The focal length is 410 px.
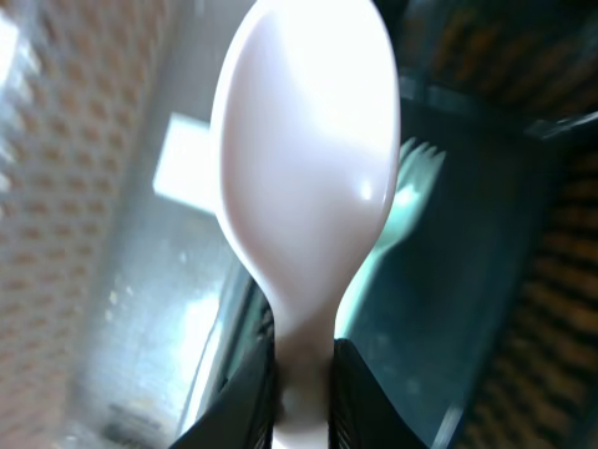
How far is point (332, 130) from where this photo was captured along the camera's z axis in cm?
9.2

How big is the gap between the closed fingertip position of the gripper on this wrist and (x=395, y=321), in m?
0.13

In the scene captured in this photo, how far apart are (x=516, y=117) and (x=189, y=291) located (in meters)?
0.20

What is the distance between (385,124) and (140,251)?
0.626 ft

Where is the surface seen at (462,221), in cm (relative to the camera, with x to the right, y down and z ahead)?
(8.1, -0.2, 20.0)

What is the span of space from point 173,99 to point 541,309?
0.23 metres

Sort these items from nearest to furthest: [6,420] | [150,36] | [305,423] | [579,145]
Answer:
[305,423] < [579,145] < [150,36] < [6,420]

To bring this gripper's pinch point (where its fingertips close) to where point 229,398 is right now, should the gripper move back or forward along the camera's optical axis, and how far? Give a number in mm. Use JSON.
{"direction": "back", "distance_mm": 25}

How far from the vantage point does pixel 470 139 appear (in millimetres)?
196

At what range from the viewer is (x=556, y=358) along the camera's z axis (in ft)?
0.66

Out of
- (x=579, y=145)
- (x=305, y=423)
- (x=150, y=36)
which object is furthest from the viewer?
(x=150, y=36)

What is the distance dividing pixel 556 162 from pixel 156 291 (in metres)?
0.22

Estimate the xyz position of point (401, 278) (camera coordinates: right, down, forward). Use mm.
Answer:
(53, 28, 209)

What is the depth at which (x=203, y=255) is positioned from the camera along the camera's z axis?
0.23m

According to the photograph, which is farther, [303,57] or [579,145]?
[579,145]

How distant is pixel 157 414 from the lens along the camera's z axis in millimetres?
245

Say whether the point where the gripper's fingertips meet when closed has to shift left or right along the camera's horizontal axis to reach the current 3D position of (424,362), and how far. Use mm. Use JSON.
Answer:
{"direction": "right", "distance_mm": 65}

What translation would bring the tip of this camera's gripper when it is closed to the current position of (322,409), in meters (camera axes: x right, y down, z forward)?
(0.005, 0.005, -0.009)

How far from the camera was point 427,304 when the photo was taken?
206 mm

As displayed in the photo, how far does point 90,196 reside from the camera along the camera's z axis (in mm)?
244

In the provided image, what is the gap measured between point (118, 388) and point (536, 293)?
0.802 feet

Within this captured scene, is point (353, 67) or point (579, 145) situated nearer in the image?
point (353, 67)

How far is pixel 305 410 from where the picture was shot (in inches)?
3.38

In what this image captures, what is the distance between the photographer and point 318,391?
8.6 cm

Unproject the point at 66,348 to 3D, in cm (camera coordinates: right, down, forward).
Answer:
(-14.7, 7.9, 25.5)

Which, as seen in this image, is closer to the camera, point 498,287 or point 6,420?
point 498,287
